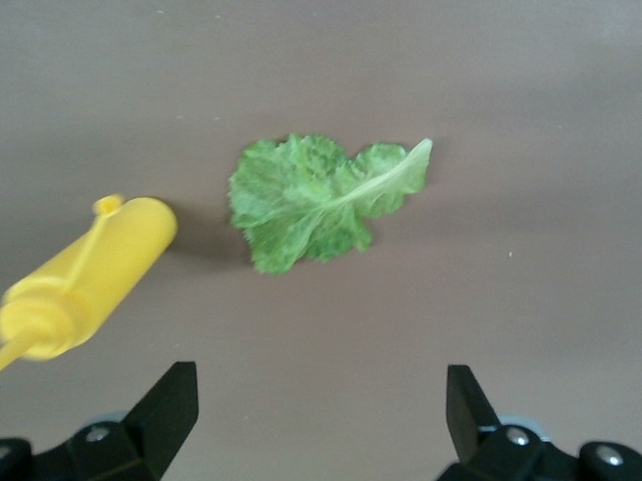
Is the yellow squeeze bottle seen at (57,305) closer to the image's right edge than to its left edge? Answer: No
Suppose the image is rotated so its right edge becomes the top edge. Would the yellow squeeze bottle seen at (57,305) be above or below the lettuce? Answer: Below
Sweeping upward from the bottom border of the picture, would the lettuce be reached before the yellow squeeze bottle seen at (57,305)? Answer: No
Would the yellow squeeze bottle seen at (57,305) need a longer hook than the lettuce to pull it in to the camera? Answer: No
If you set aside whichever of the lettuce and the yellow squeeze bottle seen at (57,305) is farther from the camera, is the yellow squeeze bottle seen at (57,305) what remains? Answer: Yes
